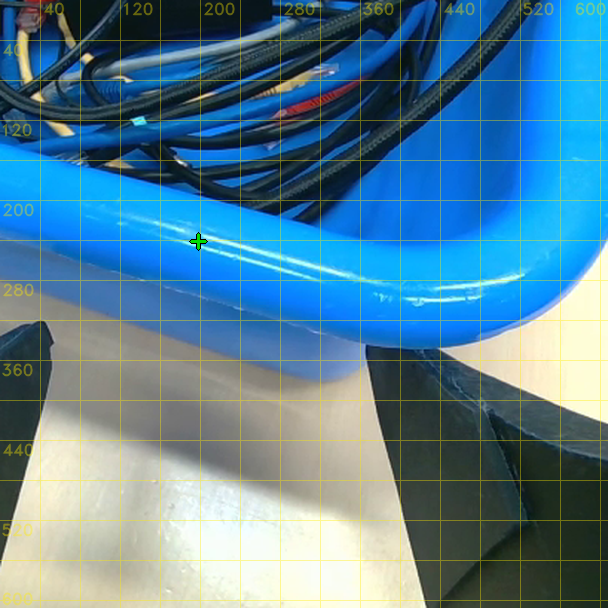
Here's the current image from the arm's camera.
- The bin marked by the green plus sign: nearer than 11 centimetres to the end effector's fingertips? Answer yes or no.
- Yes
